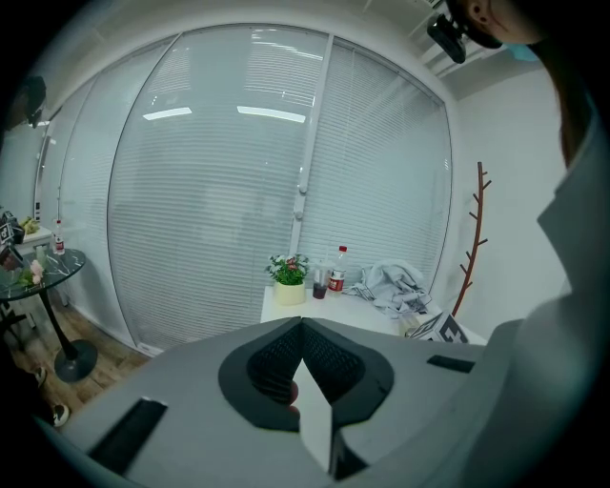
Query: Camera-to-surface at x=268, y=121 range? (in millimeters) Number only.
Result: 499
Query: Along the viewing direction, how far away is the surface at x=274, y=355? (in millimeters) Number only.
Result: 68
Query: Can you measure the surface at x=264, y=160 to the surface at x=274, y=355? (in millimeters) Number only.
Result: 633
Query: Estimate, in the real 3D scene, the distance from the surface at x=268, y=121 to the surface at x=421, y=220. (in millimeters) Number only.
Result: 998
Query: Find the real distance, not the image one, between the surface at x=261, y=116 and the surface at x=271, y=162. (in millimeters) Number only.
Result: 227
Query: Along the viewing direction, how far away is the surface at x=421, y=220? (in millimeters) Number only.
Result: 749
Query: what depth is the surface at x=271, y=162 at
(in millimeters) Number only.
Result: 538
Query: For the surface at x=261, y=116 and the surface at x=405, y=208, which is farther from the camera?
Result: surface at x=405, y=208
